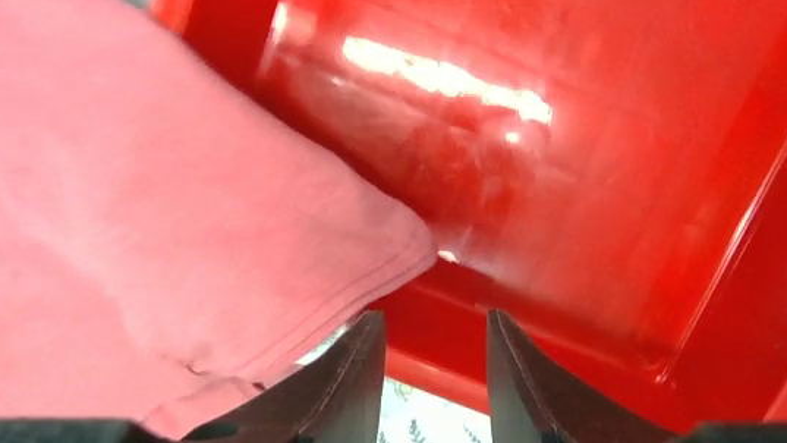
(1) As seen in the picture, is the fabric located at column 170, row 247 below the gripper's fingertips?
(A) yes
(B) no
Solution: B
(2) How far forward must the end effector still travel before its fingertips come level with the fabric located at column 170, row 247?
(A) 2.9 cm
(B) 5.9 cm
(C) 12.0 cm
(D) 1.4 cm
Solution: B
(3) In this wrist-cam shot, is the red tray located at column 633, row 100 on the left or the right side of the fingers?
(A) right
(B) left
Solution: A
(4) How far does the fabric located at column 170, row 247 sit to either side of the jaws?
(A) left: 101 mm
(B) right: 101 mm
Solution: A
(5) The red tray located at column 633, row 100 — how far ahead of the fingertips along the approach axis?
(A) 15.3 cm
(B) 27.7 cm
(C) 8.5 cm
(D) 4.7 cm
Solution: A
